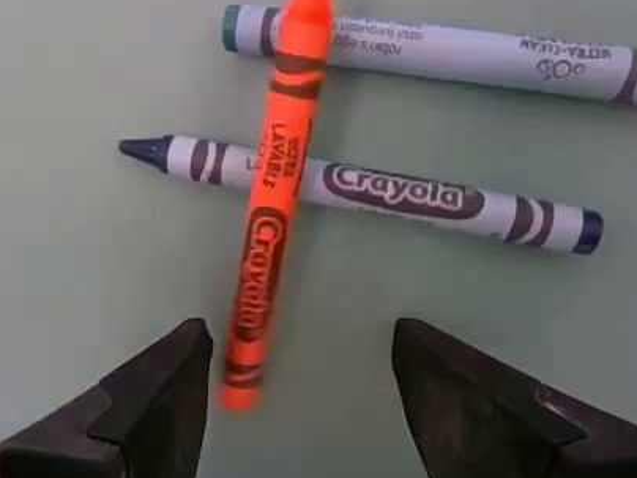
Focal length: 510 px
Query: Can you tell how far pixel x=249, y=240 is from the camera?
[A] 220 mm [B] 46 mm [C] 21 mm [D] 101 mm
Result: [D] 101 mm
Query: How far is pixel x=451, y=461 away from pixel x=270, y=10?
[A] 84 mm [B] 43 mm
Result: [A] 84 mm
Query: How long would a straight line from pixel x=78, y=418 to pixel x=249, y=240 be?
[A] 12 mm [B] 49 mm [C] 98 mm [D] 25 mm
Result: [B] 49 mm
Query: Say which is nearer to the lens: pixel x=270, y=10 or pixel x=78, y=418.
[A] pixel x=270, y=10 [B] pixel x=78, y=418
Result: [B] pixel x=78, y=418
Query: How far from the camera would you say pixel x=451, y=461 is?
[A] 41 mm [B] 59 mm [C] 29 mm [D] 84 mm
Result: [D] 84 mm
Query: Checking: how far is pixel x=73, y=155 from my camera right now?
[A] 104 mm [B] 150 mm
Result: [A] 104 mm
